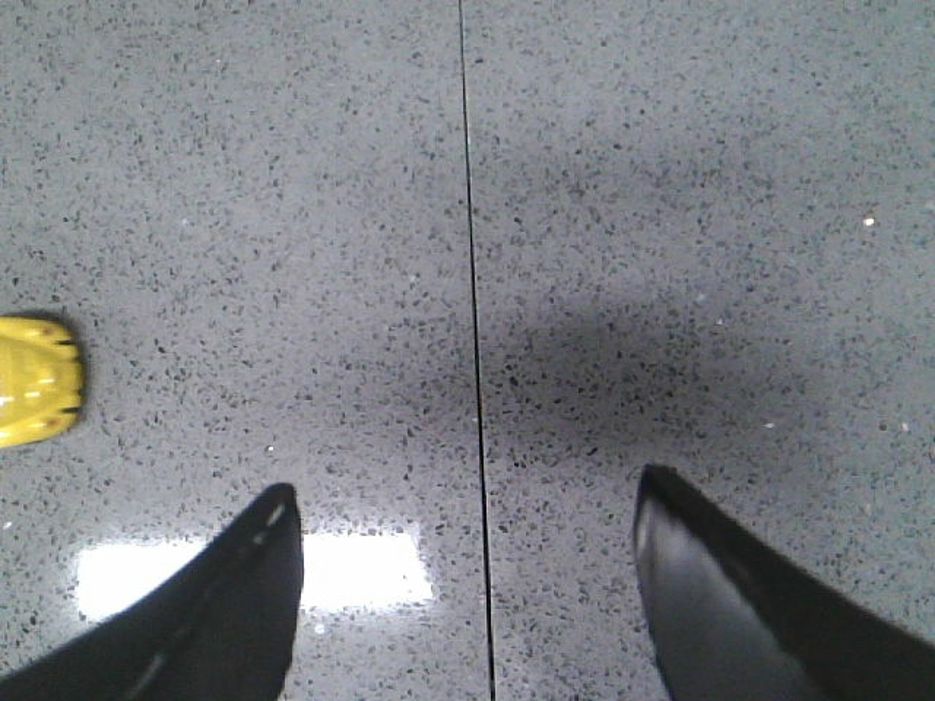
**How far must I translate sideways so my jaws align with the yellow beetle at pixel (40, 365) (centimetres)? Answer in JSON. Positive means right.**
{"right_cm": -15.7}

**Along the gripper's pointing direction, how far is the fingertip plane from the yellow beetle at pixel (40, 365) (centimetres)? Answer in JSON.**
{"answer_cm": 14.3}

